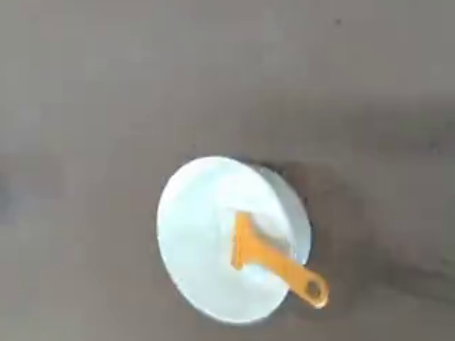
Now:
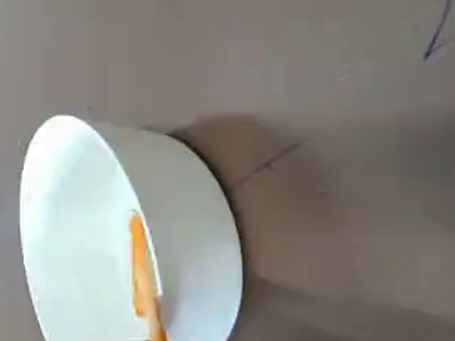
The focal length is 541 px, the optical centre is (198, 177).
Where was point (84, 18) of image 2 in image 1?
[191, 80]
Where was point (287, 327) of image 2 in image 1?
[336, 271]
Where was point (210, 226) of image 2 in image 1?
[305, 221]
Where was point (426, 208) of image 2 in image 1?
[418, 219]
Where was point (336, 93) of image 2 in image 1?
[378, 164]
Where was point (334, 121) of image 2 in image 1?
[376, 176]
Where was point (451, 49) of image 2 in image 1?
[437, 157]
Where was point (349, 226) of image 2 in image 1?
[379, 224]
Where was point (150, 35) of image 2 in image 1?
[254, 106]
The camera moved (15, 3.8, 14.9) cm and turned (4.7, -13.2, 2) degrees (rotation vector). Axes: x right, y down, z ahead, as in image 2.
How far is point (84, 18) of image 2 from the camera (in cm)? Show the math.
Same point in image 1: (191, 80)
Lens distortion: small
Without the rotation = (191, 80) rotated by (-4.7, 13.2, -2) degrees = (314, 122)
Shift in x = 314 - 84 = 230 px
Pixels from centre = 314 - 198 = 116 px
Depth = (focal length * move right - pixels from centre * move ahead) / shift = (541 * 15 - 116 * 14.9) / 230 = (8115 - 1728.4) / 230 = 6386.6 / 230 = 27.8 cm
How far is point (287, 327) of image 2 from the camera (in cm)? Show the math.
Same point in image 1: (336, 271)
Lens distortion: small
Without the rotation = (336, 271) rotated by (-4.7, 13.2, -2) degrees = (489, 321)
Shift in x = 489 - 287 = 202 px
Pixels from centre = 489 - 198 = 291 px
Depth = (focal length * move right - pixels from centre * move ahead) / shift = (541 * 15 - 291 * 14.9) / 202 = (8115 - 4335.9) / 202 = 3779.1 / 202 = 18.7 cm
